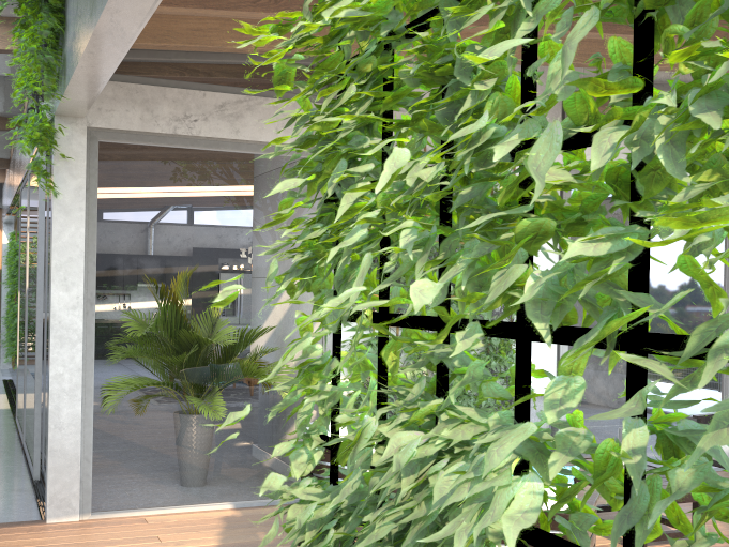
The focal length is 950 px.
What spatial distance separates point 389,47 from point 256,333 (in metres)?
5.65

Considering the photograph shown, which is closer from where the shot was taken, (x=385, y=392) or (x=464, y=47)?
(x=464, y=47)

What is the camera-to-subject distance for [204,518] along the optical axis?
6531 millimetres

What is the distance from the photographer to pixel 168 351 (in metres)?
6.73

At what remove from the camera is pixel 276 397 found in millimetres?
7016

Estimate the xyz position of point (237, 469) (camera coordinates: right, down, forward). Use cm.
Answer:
(-92, 142, 690)

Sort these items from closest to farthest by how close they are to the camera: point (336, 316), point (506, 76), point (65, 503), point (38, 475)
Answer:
point (506, 76), point (336, 316), point (65, 503), point (38, 475)

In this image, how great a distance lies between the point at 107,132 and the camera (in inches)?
258

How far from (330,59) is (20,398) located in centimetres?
975

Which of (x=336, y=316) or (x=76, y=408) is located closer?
(x=336, y=316)

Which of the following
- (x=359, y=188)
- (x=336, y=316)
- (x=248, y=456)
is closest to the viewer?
(x=359, y=188)

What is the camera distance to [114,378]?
6585 millimetres

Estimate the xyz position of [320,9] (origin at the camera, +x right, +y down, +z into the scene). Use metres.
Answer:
(-0.06, -0.36, 1.31)

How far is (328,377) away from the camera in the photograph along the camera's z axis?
5.17ft

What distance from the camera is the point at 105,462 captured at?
6.56 meters

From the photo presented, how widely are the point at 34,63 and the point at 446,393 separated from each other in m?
5.51

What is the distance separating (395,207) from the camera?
127 centimetres

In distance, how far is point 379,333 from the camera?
1.43m

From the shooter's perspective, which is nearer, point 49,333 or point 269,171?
point 49,333

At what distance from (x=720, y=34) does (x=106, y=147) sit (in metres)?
4.42

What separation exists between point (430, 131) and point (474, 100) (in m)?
0.10

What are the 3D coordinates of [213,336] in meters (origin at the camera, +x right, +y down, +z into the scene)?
(-1.08, 0.45, 6.85)

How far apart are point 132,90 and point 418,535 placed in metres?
5.88
